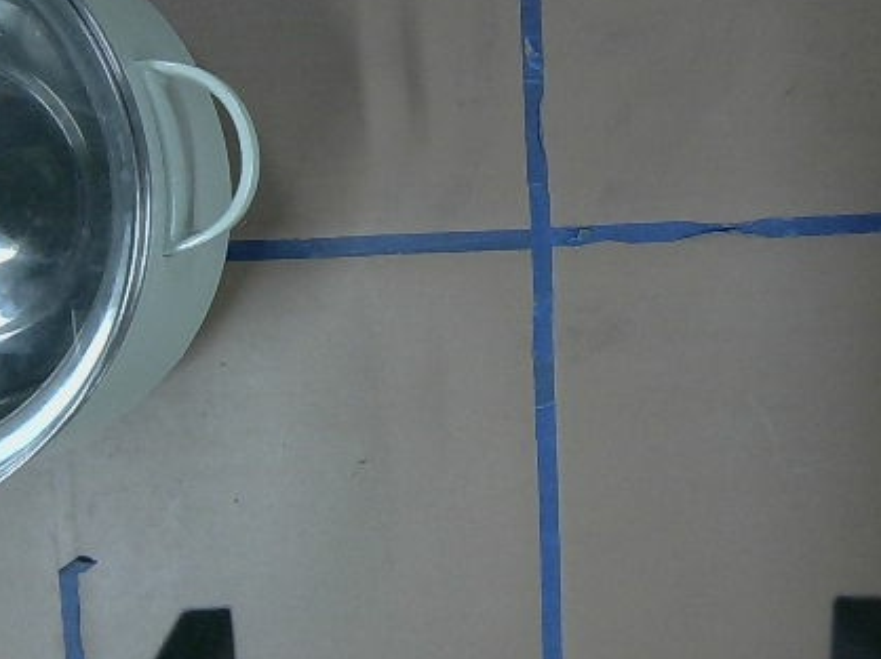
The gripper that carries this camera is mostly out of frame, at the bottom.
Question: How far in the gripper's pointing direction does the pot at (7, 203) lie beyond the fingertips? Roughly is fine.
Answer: Approx. 29 cm.

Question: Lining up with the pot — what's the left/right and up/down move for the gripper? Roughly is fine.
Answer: Left: 21 cm, up: 6 cm.

